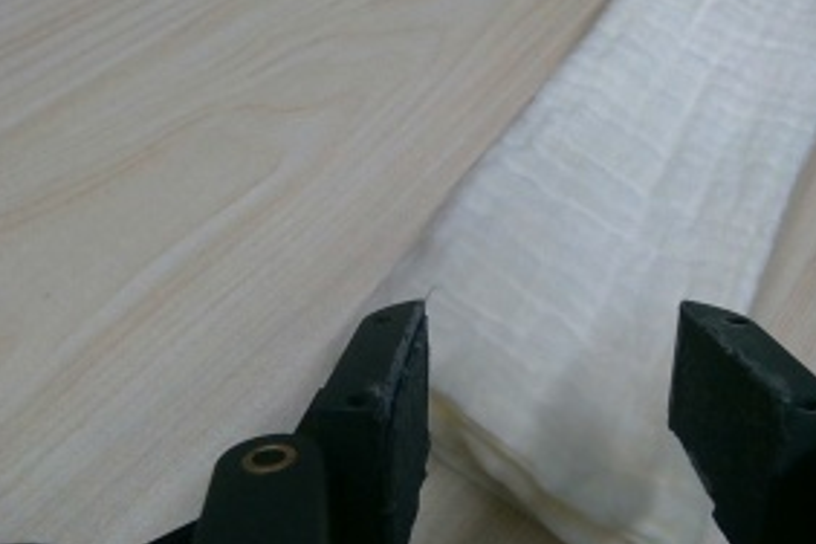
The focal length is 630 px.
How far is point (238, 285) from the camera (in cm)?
15.0
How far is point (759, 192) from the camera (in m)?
0.18
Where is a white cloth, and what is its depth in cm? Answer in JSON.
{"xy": [612, 218], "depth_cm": 16.3}
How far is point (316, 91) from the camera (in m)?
0.18
